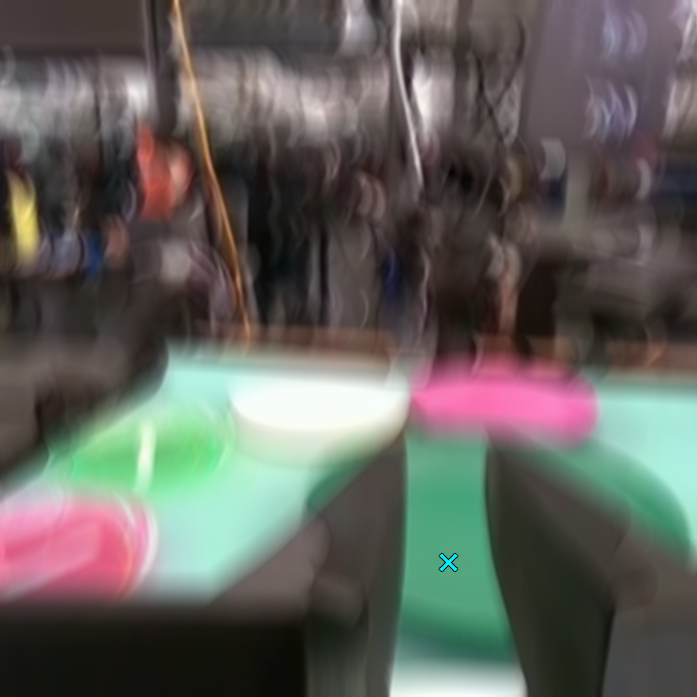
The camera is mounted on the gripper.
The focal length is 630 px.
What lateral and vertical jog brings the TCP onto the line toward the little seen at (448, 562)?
Right 31 millimeters, then down 209 millimeters
